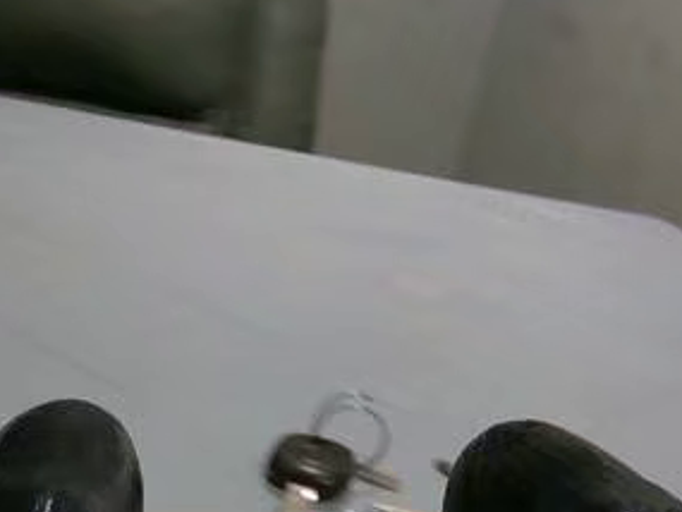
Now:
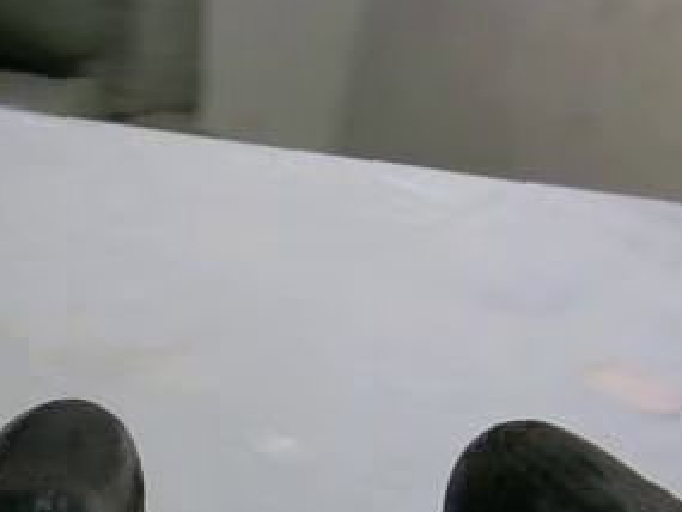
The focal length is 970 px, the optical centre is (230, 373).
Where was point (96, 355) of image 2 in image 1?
[16, 226]
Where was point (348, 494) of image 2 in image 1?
[120, 295]
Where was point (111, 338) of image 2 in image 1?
[33, 221]
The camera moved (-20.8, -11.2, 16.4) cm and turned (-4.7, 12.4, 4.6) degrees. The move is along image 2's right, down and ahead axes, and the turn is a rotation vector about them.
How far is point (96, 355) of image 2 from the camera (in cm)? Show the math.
Same point in image 1: (16, 226)
Lens distortion: small
With the camera's turn undone = (16, 226) rotated by (4.7, -12.4, -4.6) degrees = (-241, 157)
Shift in x = -241 - 96 = -337 px
Pixels from centre = -241 - 230 = -471 px
Depth = (focal length · move right - pixels from centre · move ahead) / shift = (970 · (-20.8) - (-471) · 16.4) / (-337) = (-20176 - (-7724.4)) / (-337) = -12451.6 / (-337) = 36.9 cm
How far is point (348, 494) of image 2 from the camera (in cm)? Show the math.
Same point in image 1: (120, 295)
Lens distortion: small
With the camera's turn undone = (120, 295) rotated by (4.7, -12.4, -4.6) degrees = (-113, 226)
Shift in x = -113 - 348 = -461 px
Pixels from centre = -113 - 230 = -343 px
Depth = (focal length · move right - pixels from centre · move ahead) / shift = (970 · (-20.8) - (-343) · 16.4) / (-461) = (-20176 - (-5625.2)) / (-461) = -14550.8 / (-461) = 31.6 cm
